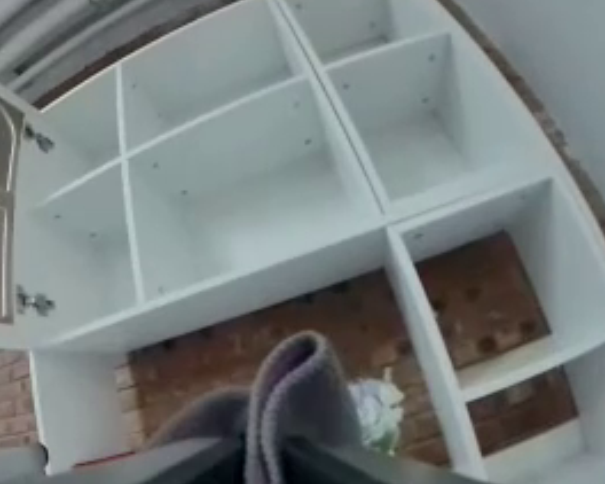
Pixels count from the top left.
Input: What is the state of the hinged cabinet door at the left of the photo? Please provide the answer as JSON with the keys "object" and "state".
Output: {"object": "cabinet door", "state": "open"}
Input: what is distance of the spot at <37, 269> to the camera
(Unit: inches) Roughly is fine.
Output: 24 inches.
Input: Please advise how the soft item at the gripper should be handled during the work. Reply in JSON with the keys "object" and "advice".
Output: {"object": "grey-purple cloth", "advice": "Keep a firm grip on the fabric and let its loose part lie flat against the surface being wiped."}
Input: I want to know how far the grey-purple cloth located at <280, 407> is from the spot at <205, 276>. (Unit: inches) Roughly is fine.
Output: 28 inches.
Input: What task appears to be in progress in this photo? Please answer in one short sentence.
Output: The gripper appears to be wiping or cleaning a white shelving unit with a cloth.
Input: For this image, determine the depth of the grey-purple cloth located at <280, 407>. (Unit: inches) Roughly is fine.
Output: 4 inches.
